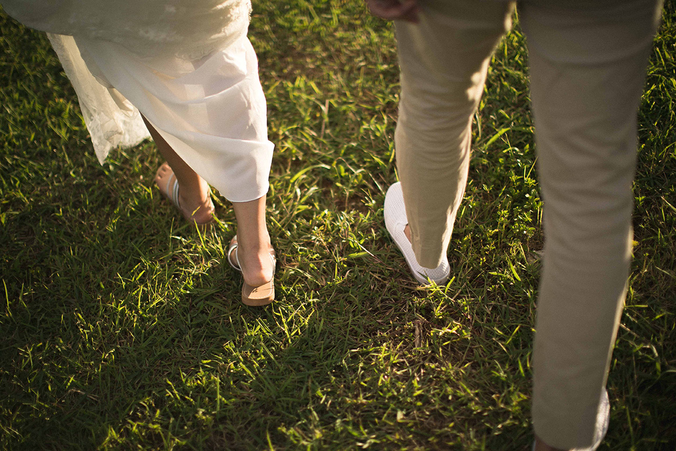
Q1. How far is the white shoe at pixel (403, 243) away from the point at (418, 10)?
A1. 22.2 in

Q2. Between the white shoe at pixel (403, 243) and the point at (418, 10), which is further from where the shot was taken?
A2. the white shoe at pixel (403, 243)

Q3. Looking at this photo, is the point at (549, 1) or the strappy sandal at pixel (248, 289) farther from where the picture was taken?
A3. the strappy sandal at pixel (248, 289)

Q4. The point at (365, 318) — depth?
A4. 45.8 in

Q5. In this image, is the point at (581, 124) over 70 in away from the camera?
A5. no

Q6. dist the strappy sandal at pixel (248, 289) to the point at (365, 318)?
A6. 10.2 in

